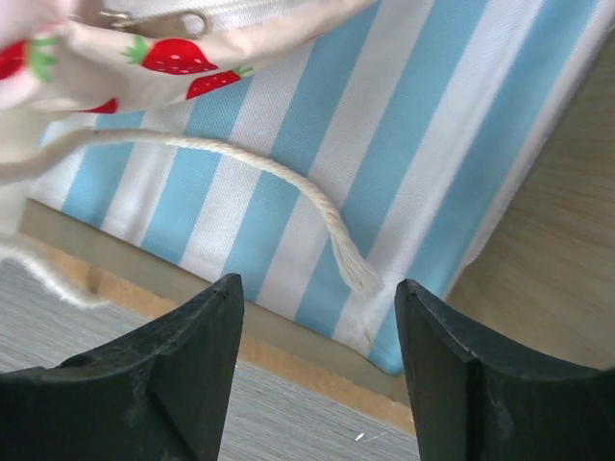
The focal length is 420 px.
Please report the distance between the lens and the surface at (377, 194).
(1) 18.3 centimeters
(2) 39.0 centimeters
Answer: 1
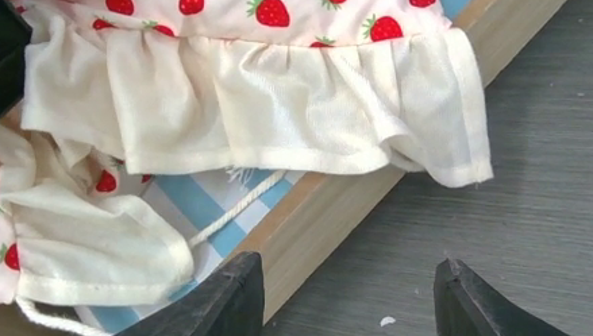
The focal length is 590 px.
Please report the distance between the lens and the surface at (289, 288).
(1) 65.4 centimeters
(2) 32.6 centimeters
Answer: 2
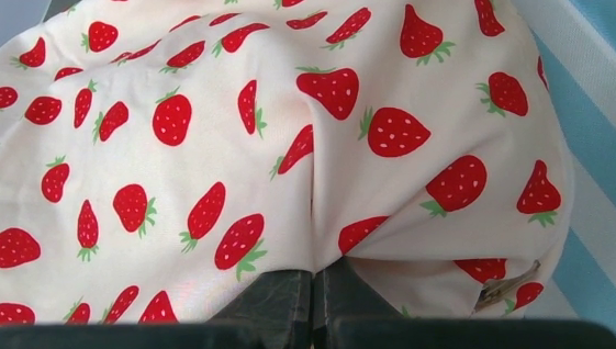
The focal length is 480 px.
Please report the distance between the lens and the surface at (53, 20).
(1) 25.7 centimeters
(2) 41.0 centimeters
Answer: 1
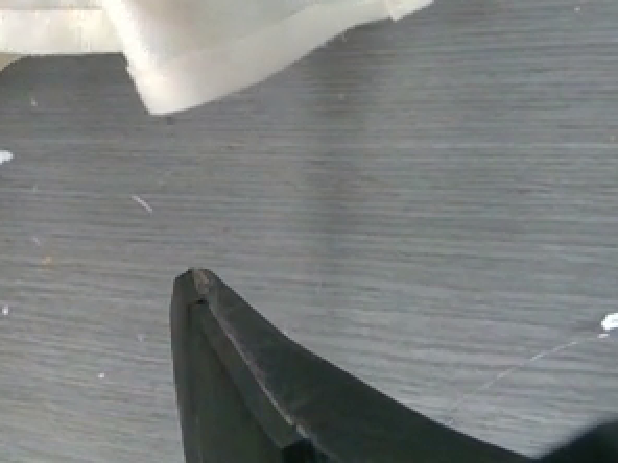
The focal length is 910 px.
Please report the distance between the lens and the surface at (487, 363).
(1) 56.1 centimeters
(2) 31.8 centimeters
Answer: 2
